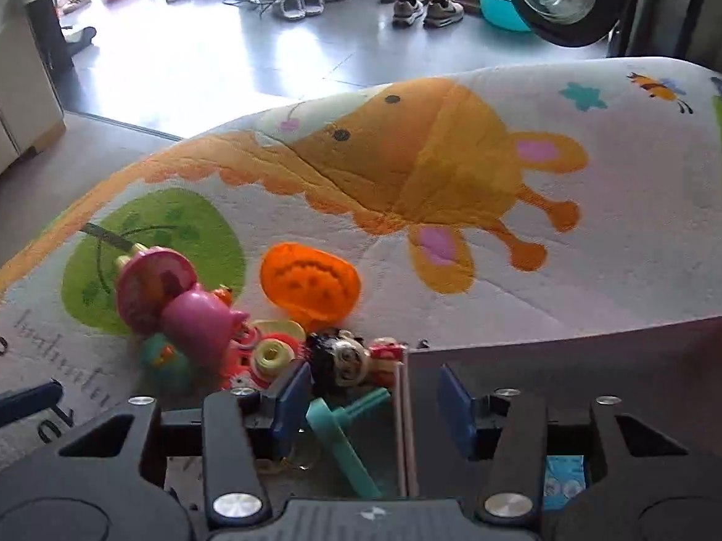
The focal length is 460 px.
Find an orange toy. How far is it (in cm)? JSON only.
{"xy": [310, 283], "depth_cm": 27.3}
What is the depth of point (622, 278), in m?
0.299
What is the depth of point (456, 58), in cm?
165.5
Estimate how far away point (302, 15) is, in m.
1.939
